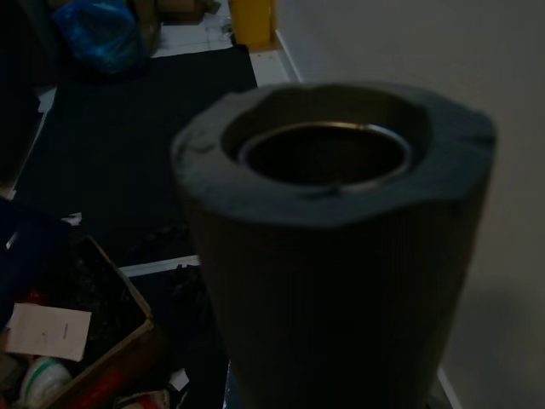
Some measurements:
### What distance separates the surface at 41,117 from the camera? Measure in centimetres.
About 137.2 centimetres.

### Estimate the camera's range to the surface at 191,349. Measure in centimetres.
About 77.7 centimetres.

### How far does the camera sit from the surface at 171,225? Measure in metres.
About 1.003 metres.

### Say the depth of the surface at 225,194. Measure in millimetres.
About 85 millimetres.

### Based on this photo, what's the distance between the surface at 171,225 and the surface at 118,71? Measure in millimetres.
About 924 millimetres.

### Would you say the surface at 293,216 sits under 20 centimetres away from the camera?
Yes.

